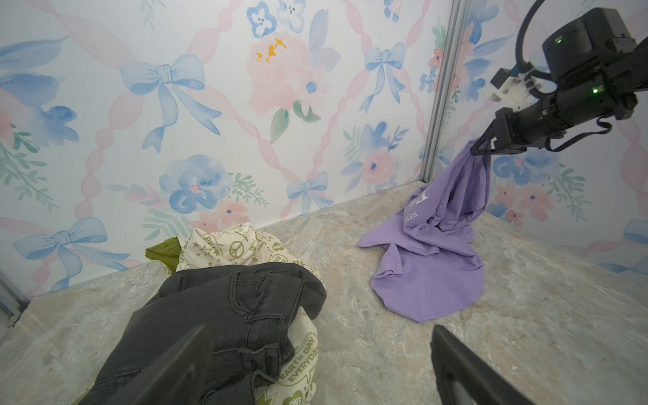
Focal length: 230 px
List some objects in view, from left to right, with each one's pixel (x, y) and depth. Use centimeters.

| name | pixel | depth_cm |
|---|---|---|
| olive green cloth | [168, 252] | 44.6 |
| dark gray denim jeans | [247, 312] | 32.3 |

